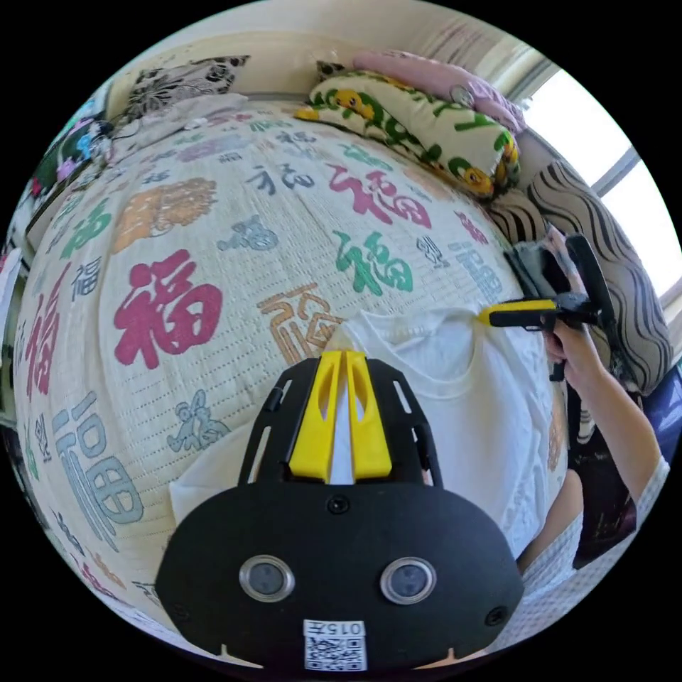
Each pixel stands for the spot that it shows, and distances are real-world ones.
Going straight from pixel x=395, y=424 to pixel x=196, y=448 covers 15.8 cm.
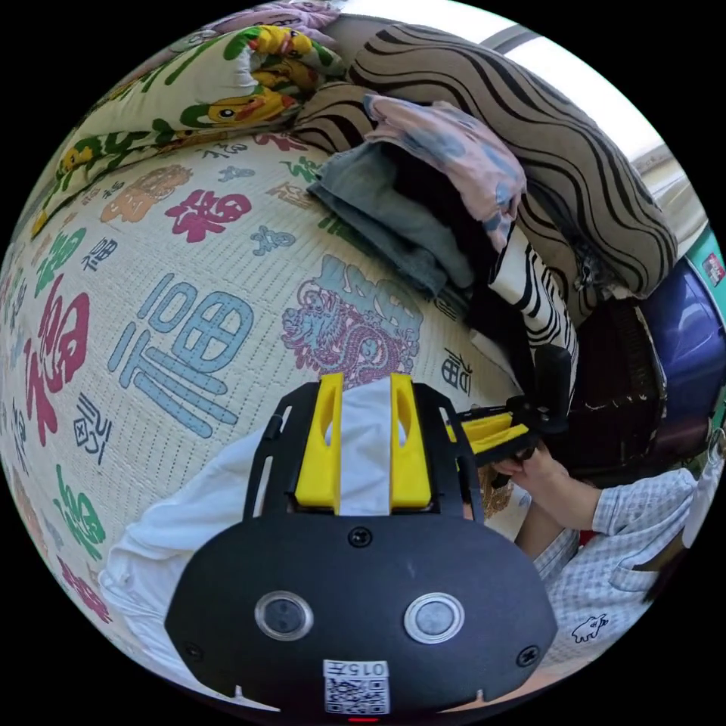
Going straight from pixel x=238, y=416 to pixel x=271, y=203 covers 30.0 cm.
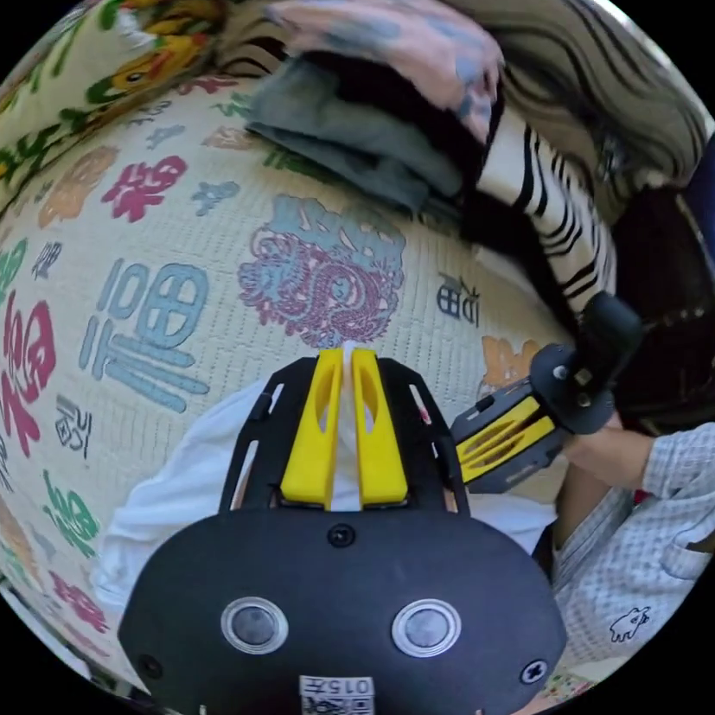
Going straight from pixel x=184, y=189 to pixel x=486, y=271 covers 40.9 cm.
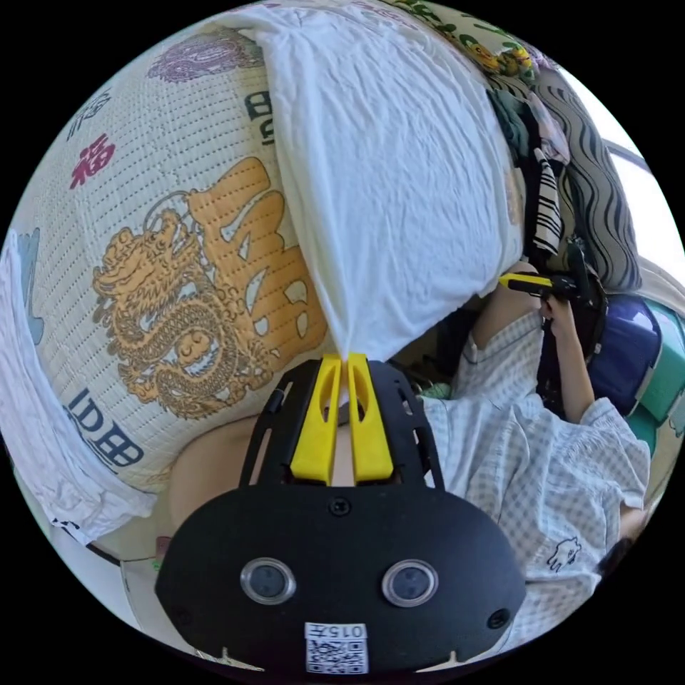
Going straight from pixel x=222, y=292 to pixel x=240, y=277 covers 1.7 cm.
